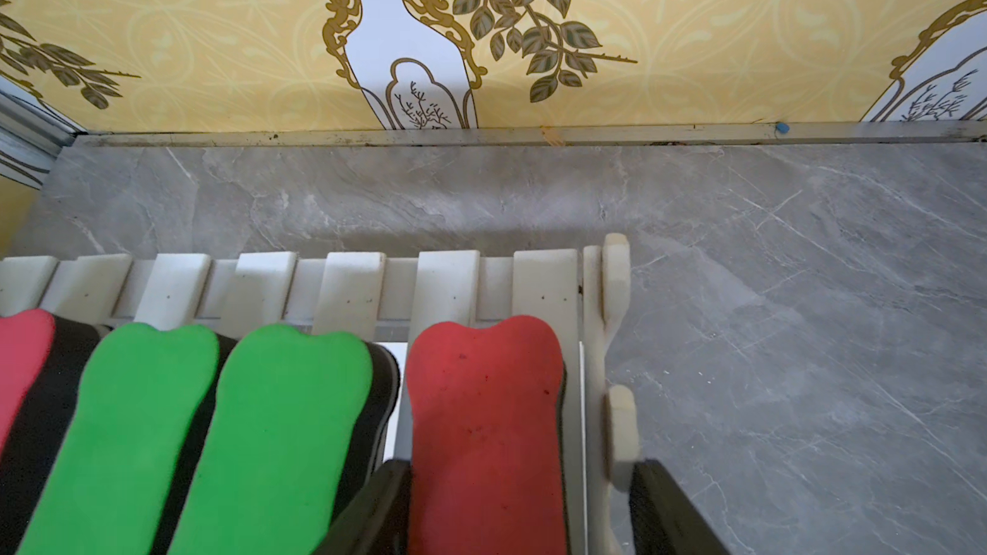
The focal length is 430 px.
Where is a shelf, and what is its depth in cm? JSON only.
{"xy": [347, 286], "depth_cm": 13.7}
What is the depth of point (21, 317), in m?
0.121
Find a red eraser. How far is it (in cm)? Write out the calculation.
Position in the image: (484, 451)
Endpoints: (412, 466), (560, 466)
Span in the image = 560 - 412 = 148 px
Real span: about 3.1 cm
Distance from the camera = focal length * real span / span in the image = 430 * 3.1 / 148 = 9.0 cm
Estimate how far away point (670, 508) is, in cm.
7.8
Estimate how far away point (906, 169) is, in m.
0.430
